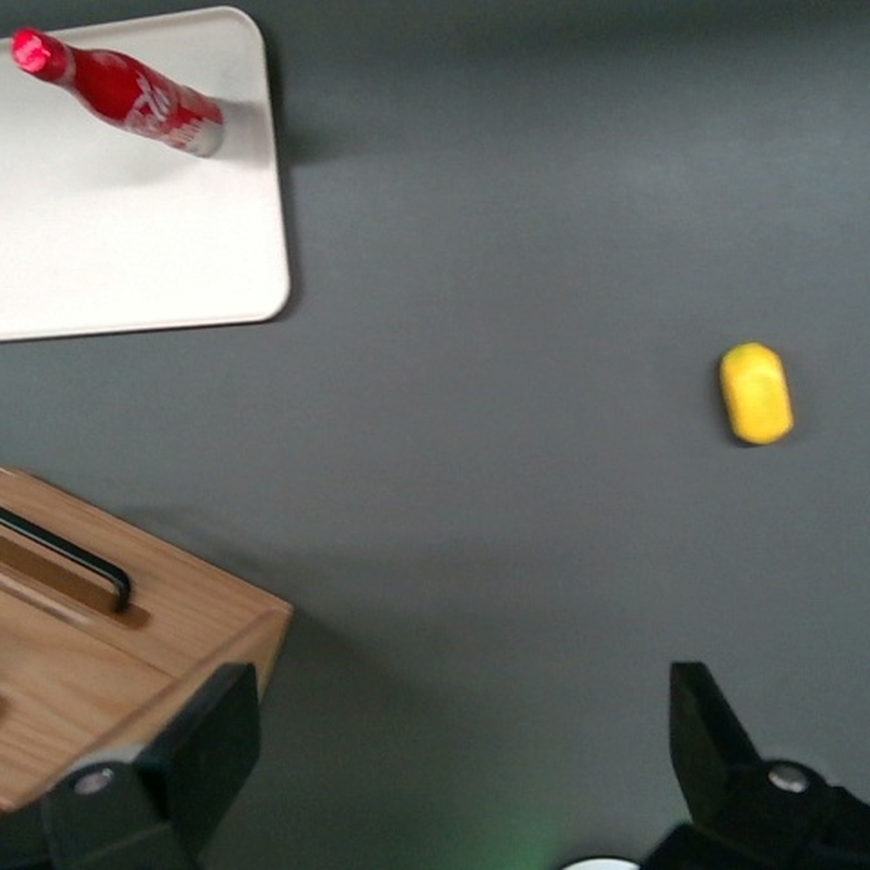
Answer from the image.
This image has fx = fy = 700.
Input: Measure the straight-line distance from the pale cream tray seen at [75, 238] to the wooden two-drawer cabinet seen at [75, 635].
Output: approx 37.3 cm
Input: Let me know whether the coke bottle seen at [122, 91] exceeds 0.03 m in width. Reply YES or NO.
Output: YES.
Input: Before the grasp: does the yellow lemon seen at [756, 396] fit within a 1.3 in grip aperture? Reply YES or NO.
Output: NO.
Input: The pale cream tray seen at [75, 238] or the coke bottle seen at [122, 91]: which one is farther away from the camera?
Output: The pale cream tray lies farther out.
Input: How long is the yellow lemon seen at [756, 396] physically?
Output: 8.5 cm end to end.
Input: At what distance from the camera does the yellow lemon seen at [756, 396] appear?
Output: Maybe 54.6 cm.
